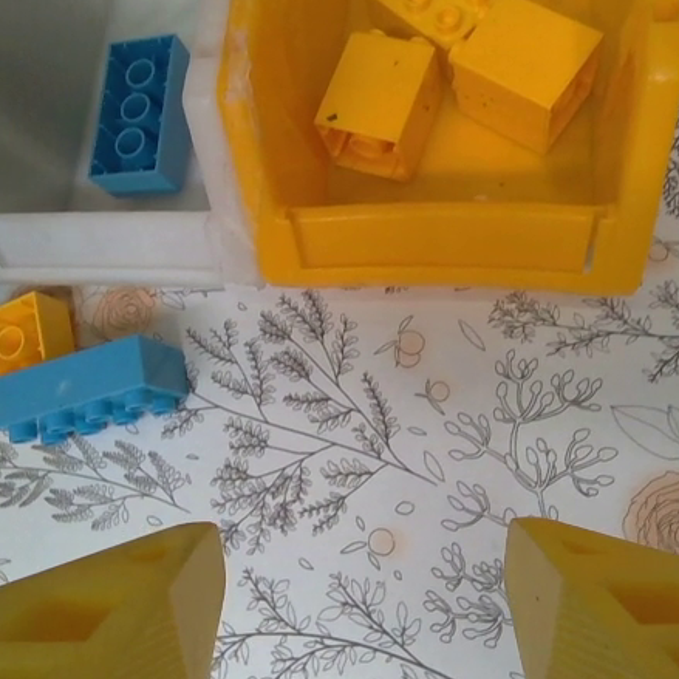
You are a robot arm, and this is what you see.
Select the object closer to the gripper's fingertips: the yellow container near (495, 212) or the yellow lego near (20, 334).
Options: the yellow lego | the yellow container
the yellow container
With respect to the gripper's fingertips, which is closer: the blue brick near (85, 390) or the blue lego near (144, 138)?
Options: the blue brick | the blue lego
the blue brick
